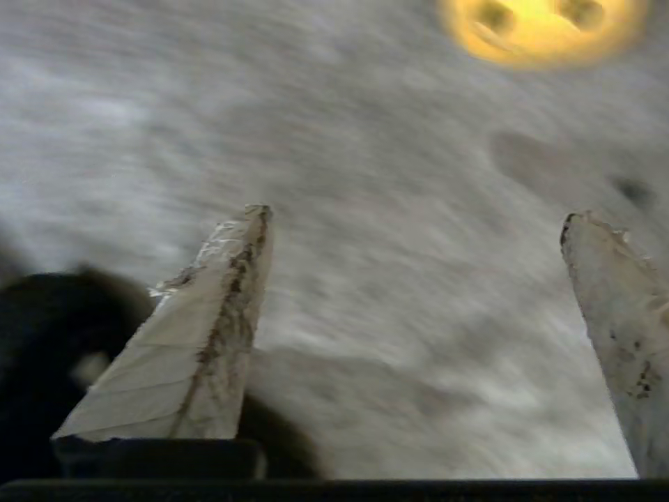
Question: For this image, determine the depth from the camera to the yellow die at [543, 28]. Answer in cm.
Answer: 11.9 centimeters.

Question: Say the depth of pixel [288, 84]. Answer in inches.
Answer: 8.6 inches.

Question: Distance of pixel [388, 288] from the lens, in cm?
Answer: 27.8 centimeters.

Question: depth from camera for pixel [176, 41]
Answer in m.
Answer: 0.231 meters.

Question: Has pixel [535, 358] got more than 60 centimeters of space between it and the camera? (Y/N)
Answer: N.

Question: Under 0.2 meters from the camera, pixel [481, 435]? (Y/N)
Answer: N.

